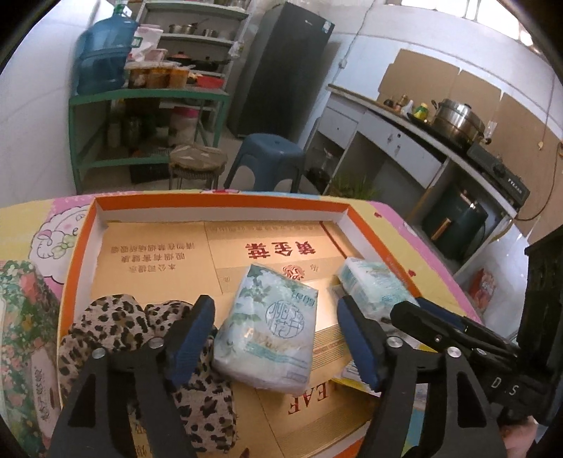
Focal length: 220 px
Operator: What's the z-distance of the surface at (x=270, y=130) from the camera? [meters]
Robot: 1.981 m
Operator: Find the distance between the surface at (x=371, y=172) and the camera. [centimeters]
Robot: 119.7 cm
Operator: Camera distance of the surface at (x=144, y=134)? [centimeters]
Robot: 131.7 cm
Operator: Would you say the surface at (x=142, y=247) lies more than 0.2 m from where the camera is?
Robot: no
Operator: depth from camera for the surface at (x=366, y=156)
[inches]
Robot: 43.0 in
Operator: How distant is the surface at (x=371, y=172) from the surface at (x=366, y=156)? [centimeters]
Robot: 13.9 cm
